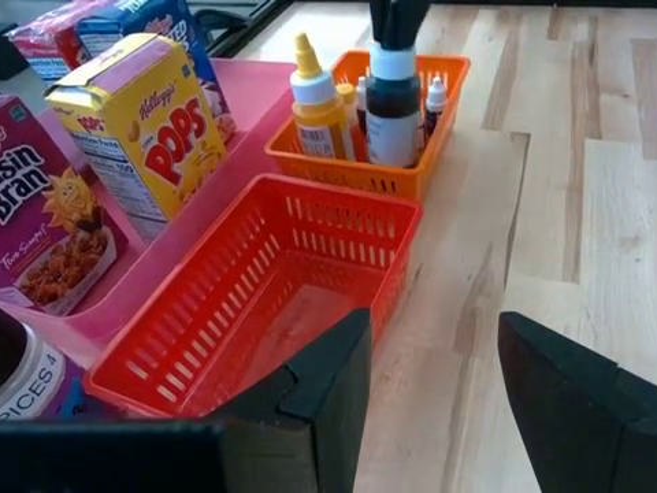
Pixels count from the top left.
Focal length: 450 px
hand move to the dark bottle at <392, 106>	1.3 cm to the left, 4.6 cm up, 19.1 cm forward
the pink tray at <153, 266> left-right relation to gripper	left
gripper advance to level with the pink tray at <153, 266>	11.8 cm
